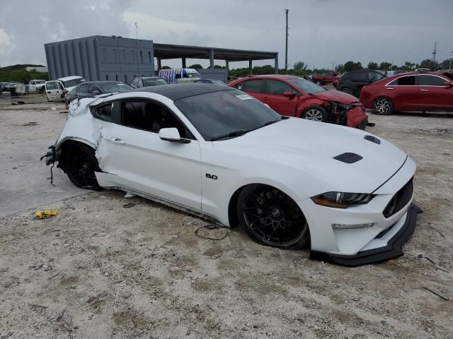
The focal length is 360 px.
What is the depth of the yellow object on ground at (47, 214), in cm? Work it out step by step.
Endpoints: (34, 216), (57, 212)
Actual size: about 28.6 cm
Size in pixels = sqrt((57 - 34)^2 + (216 - 212)^2) = 23 px
Depth = focal length * actual size / size in pixels = 360 * 28.6 / 23 = 447.7 cm
